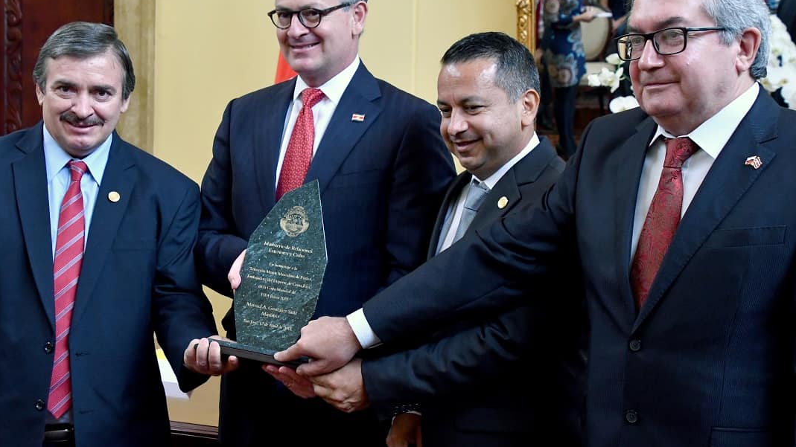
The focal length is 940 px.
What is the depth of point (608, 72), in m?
3.203
